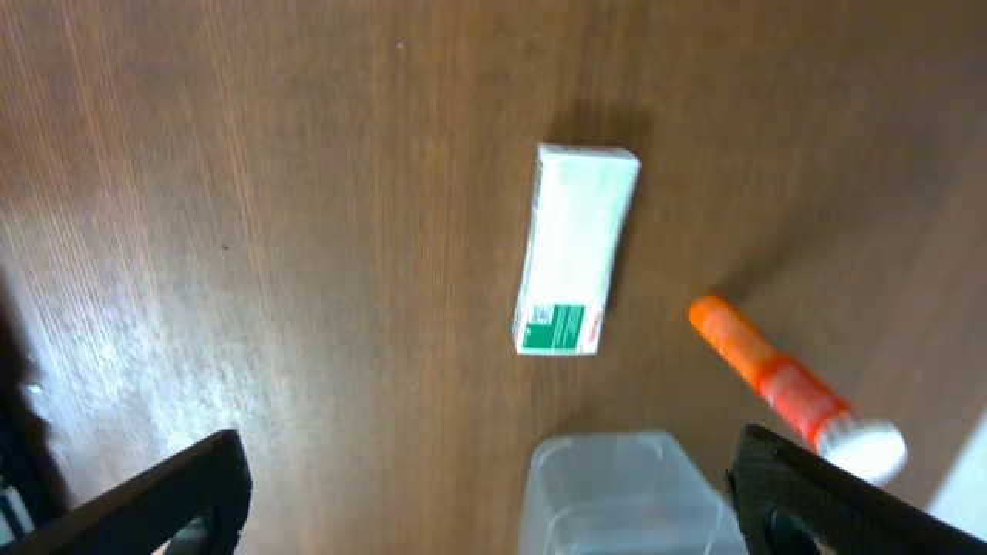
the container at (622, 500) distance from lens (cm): 31
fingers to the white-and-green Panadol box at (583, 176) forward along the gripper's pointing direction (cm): 18
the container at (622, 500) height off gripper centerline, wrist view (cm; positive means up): -19
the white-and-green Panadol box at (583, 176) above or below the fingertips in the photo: above
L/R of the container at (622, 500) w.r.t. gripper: right
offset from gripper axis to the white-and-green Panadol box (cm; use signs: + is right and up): [+5, +1]
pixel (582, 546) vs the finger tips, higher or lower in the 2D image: lower
